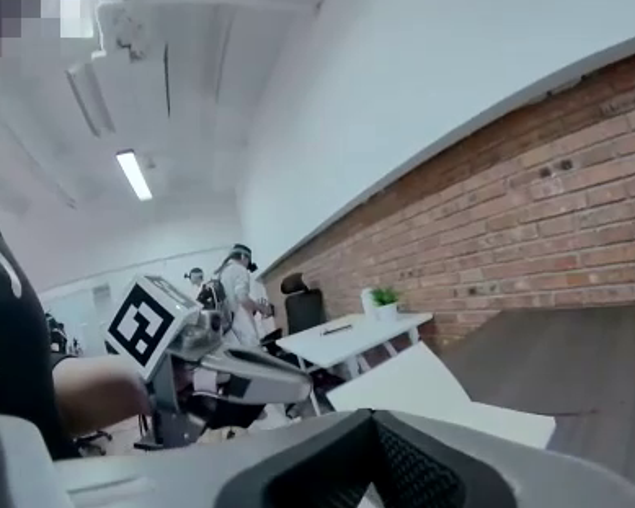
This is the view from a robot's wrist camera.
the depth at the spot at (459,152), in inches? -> 32.9 in
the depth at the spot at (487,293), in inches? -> 31.2 in
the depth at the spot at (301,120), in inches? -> 69.5 in
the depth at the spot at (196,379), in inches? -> 7.6 in
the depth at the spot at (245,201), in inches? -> 153.1 in
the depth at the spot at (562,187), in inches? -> 20.3 in
